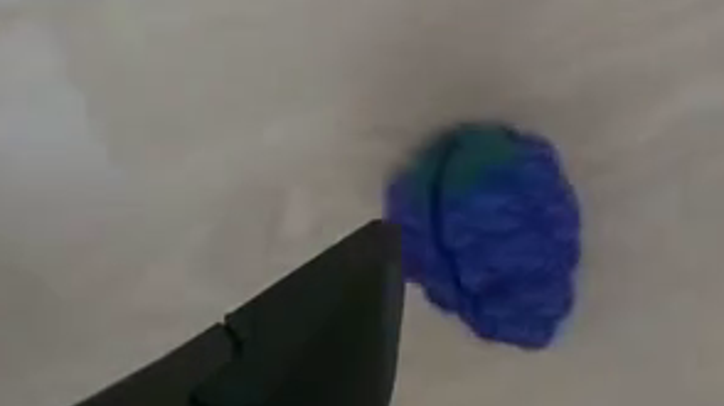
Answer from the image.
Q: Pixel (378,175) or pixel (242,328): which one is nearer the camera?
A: pixel (242,328)
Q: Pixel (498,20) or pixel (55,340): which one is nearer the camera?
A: pixel (498,20)
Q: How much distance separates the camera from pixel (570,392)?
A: 24.3 cm
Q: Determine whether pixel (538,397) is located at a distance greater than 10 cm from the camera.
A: yep
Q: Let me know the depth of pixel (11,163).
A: 24.5 cm
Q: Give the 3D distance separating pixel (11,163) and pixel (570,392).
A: 17.6 cm
